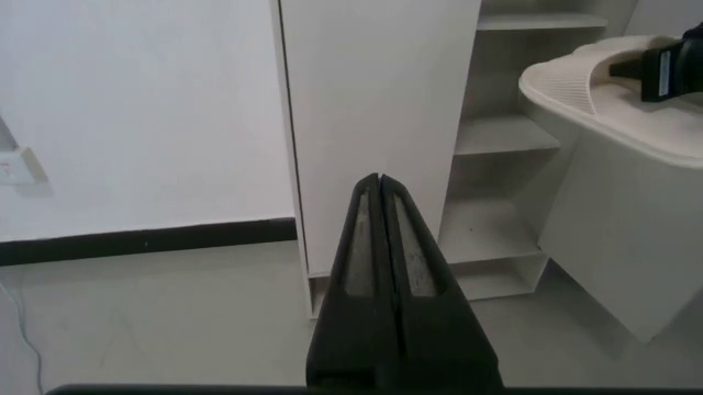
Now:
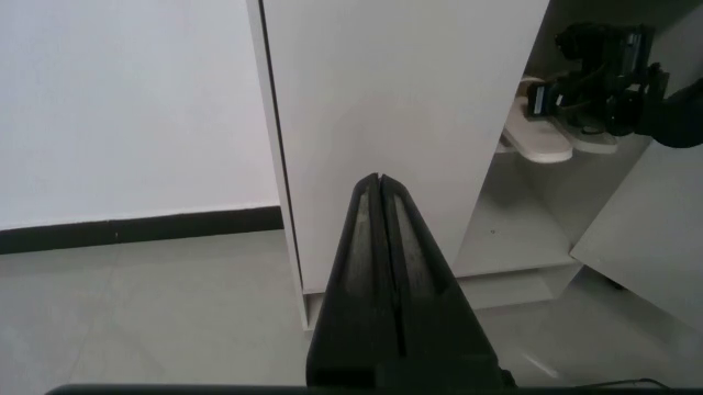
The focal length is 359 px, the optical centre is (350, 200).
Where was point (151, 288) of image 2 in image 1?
[176, 287]
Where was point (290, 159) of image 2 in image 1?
[304, 151]
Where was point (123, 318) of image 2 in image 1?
[152, 312]
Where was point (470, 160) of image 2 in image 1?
[438, 153]
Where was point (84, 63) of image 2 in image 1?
[140, 96]
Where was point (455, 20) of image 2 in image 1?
[415, 49]
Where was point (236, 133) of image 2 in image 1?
[255, 152]
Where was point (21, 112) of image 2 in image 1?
[86, 136]
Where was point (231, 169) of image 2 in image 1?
[248, 183]
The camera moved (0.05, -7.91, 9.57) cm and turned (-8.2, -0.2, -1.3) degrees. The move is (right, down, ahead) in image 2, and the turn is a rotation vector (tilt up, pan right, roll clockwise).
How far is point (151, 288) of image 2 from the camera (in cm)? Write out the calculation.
In image 1: (176, 287)
Lens distortion: small
Corrected for the turn = (176, 287) rotated by (8.2, 0.2, 1.3) degrees = (180, 230)
Parallax in y = 230 − 288 = -58 px
Pixels from centre = 230 − 200 = 30 px
Depth = (focal length × move down − pixels from centre × move ahead) / parallax = (359 × (-7.91) − 30 × 9.57) / (-58) = (-2839.69 − 287.1) / (-58) = -3126.79 / (-58) = 53.9 cm
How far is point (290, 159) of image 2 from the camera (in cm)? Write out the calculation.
In image 1: (304, 151)
Lens distortion: small
Corrected for the turn = (304, 151) rotated by (8.2, 0.2, 1.3) degrees = (306, 96)
Parallax in y = 96 − 159 = -63 px
Pixels from centre = 96 − 200 = -104 px
Depth = (focal length × move down − pixels from centre × move ahead) / parallax = (359 × (-7.91) − (-104) × 9.57) / (-63) = (-2839.69 − (-995.28)) / (-63) = -1844.41 / (-63) = 29.3 cm
